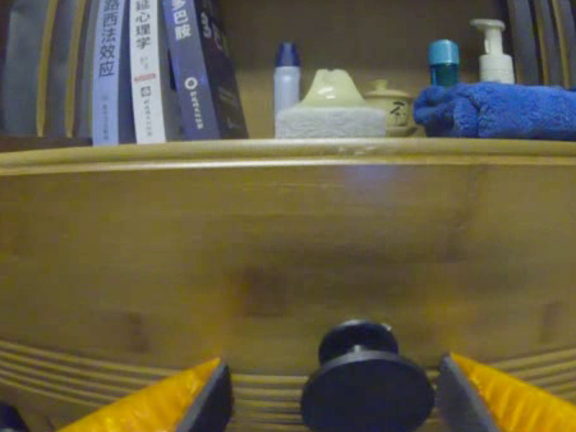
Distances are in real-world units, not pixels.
how far is it the point at <390, 70> to the point at <164, 21> -> 31.5 cm
What is the depth value of the point at <517, 131>? -> 25.7 cm
how far is it the point at <317, 51> to the point at <193, 10> -> 21.2 cm
Depth of the point at <193, 10> from the viewer? -> 38.9 cm
Please give distance of the point at <517, 131> from the point at <382, 13>. -> 38.2 cm
